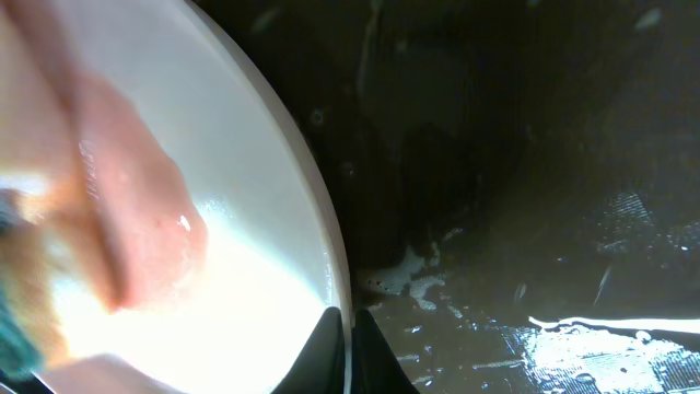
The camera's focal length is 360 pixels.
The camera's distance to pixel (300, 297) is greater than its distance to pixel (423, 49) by 4.2 centimeters.
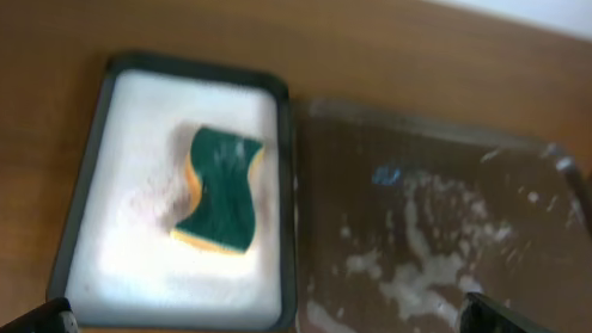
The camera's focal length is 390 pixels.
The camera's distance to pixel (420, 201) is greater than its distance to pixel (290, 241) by 8.2 centimeters.
